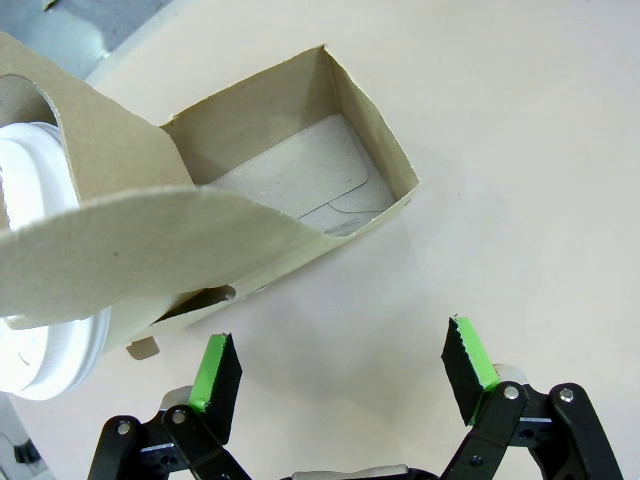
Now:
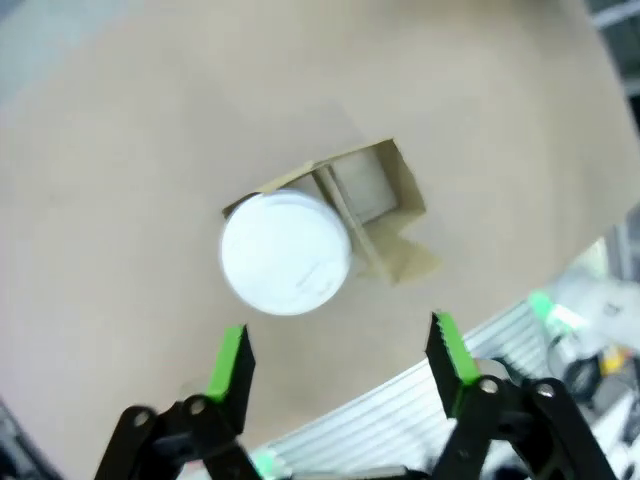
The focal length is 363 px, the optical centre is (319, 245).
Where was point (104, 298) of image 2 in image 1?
[287, 378]
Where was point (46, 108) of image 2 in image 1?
[156, 78]
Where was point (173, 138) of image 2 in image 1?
[395, 88]
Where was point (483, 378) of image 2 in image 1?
on the gripper
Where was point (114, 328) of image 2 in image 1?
[307, 428]
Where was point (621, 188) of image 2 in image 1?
out of view
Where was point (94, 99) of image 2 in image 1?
[241, 51]
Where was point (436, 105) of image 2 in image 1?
out of view
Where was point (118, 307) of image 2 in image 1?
[316, 391]
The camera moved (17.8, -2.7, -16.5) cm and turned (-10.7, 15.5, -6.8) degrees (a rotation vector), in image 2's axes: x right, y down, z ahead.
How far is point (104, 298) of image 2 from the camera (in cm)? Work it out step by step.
Match in image 1: (287, 378)
Lens distortion: too large to triangulate
Depth: about 40.2 cm
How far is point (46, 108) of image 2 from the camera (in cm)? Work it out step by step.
Match in image 1: (156, 78)
Lens distortion: too large to triangulate
Depth: about 35.7 cm
